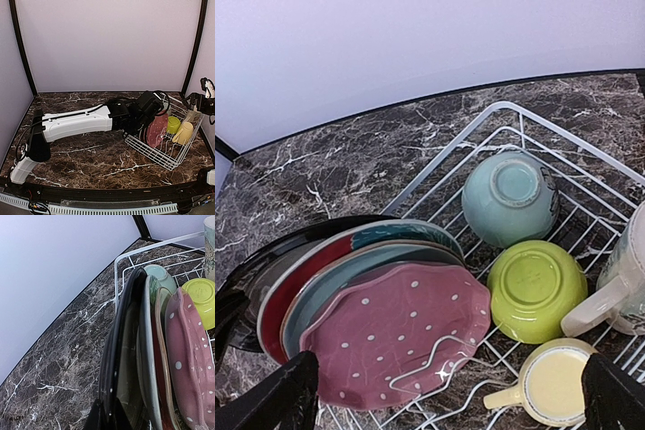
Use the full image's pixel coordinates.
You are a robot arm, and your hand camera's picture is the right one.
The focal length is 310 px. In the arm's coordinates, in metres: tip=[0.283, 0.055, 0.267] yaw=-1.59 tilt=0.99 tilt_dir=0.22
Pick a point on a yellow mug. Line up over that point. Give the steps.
Yellow mug: pixel (558, 385)
Where the gripper would land: (531, 370)
Offset right in the image ~ 0.032 m
Offset up in the image ~ -0.012 m
Image right, in the arm's axes = (cos(yaw), sin(yaw)) = (cos(-1.59), sin(-1.59)) = (-0.019, -1.000)
Image up, in the arm's axes = (-sin(yaw), cos(yaw)) = (1.000, -0.019)
Move = offset right * image right + offset up * image up = 0.032 * (-0.019, -1.000) + (-0.012) * (1.000, -0.019) = (-0.013, -0.032) m
Target = tip + move = (0.283, 0.055) + (-0.013, -0.032) = (0.270, 0.023) m
Distance to move = sqrt((-0.013)**2 + (-0.032)**2) = 0.035 m
Lined up before moving (within 0.02 m)? 0.035 >= 0.02, so no
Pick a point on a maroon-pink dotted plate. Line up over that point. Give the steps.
Maroon-pink dotted plate: pixel (395, 339)
Where the gripper would land: (531, 370)
Offset right in the image ~ -0.109 m
Offset up in the image ~ 0.031 m
Image right, in the arm's axes = (cos(yaw), sin(yaw)) = (cos(-1.59), sin(-1.59)) = (-0.019, -1.000)
Image up, in the arm's axes = (-sin(yaw), cos(yaw)) = (1.000, -0.019)
Move = offset right * image right + offset up * image up = -0.109 * (-0.019, -1.000) + 0.031 * (1.000, -0.019) = (0.033, 0.108) m
Target = tip + move = (0.283, 0.055) + (0.033, 0.108) = (0.316, 0.163) m
Distance to move = sqrt(0.033**2 + 0.108**2) = 0.113 m
Lined up before moving (within 0.02 m)? 0.113 >= 0.02, so no
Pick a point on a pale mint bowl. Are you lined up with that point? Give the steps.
Pale mint bowl: pixel (509, 199)
Where the gripper would land: (531, 370)
Offset right in the image ~ 0.003 m
Offset up in the image ~ 0.166 m
Image right, in the arm's axes = (cos(yaw), sin(yaw)) = (cos(-1.59), sin(-1.59)) = (-0.019, -1.000)
Image up, in the arm's axes = (-sin(yaw), cos(yaw)) = (1.000, -0.019)
Move = offset right * image right + offset up * image up = 0.003 * (-0.019, -1.000) + 0.166 * (1.000, -0.019) = (0.166, -0.006) m
Target = tip + move = (0.283, 0.055) + (0.166, -0.006) = (0.449, 0.049) m
Distance to move = sqrt(0.166**2 + (-0.006)**2) = 0.166 m
Lined up (within 0.02 m)? 0.166 >= 0.02, so no
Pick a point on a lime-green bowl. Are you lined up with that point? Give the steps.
Lime-green bowl: pixel (535, 289)
Where the gripper would land: (531, 370)
Offset right in the image ~ 0.018 m
Offset up in the image ~ 0.075 m
Image right, in the arm's axes = (cos(yaw), sin(yaw)) = (cos(-1.59), sin(-1.59)) = (-0.019, -1.000)
Image up, in the arm's axes = (-sin(yaw), cos(yaw)) = (1.000, -0.019)
Move = offset right * image right + offset up * image up = 0.018 * (-0.019, -1.000) + 0.075 * (1.000, -0.019) = (0.075, -0.019) m
Target = tip + move = (0.283, 0.055) + (0.075, -0.019) = (0.358, 0.036) m
Distance to move = sqrt(0.075**2 + (-0.019)**2) = 0.077 m
Lined up (within 0.02 m)? 0.077 >= 0.02, so no
